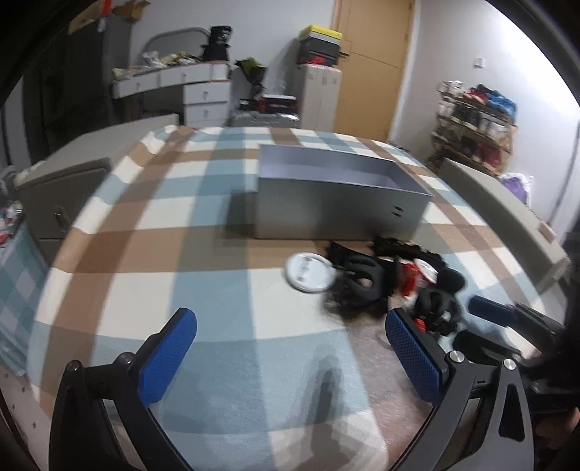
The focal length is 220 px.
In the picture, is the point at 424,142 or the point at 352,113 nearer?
the point at 424,142

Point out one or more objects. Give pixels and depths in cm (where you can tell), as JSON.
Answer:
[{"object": "round white pin badge", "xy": [307, 271], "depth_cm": 18.6}, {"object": "open grey box", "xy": [337, 203], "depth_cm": 19.4}, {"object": "plaid cloth", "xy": [181, 232], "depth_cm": 20.7}, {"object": "cabinet", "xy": [54, 195]}]

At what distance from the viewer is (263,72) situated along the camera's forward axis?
55.27 inches

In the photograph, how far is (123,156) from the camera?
0.29 meters

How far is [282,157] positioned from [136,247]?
192mm

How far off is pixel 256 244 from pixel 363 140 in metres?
0.56

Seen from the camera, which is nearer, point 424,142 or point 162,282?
point 162,282

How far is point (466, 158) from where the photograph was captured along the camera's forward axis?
42.82 inches

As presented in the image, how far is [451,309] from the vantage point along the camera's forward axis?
139 millimetres

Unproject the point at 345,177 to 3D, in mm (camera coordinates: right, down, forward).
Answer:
(72, -92, 278)

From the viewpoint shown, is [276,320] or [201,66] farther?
[201,66]

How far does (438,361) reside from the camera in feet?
0.20

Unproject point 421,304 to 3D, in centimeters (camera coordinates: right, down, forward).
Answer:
(9.9, 4.3, 14.4)

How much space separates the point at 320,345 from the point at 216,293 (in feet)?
0.28

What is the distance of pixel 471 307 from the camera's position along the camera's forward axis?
0.15 metres

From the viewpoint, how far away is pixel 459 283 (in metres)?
0.14

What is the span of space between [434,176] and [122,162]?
0.68 meters

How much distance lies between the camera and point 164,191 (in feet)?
0.86
